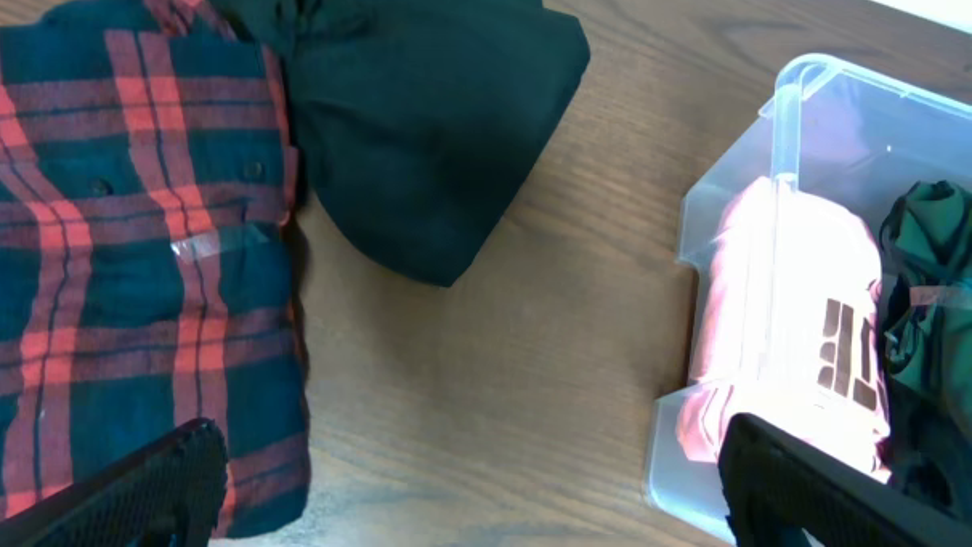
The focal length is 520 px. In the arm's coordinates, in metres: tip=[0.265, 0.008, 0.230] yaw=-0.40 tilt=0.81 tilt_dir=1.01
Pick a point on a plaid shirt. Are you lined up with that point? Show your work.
Plaid shirt: pixel (122, 154)
Spot straight below the gripper: (391, 441)
Gap right in the image ≈ -0.151 m
Gap up in the image ≈ 0.138 m
Image right, in the arm's axes = (cos(yaw), sin(yaw)) = (cos(-0.40), sin(-0.40)) = (0.921, -0.389)
Image up, in the arm's axes = (-sin(yaw), cos(yaw)) = (0.389, 0.921)
Move = gap right · image right + gap up · image up = -0.151 · (0.921, -0.389) + 0.138 · (0.389, 0.921) = (-0.085, 0.186) m
New position = tip + move = (0.265, 0.008) + (-0.085, 0.186) = (0.180, 0.194) m
Length of the move = √((-0.085)² + 0.186²) = 0.205 m
Lined up (within 0.02 m)? 0.205 ≥ 0.02, so no
